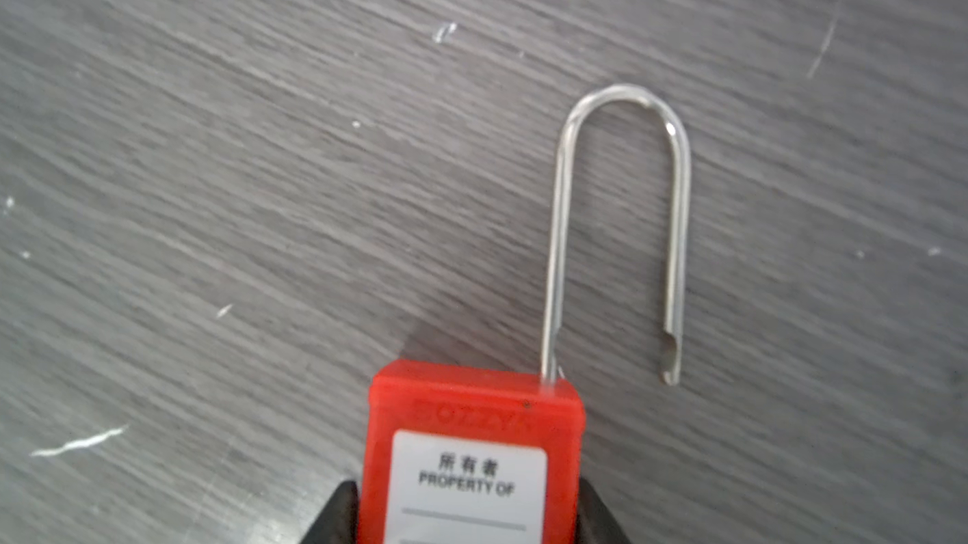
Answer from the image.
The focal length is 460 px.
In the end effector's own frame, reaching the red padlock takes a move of 0.3 centimeters to the right, 2.4 centimeters up and 0.5 centimeters back.
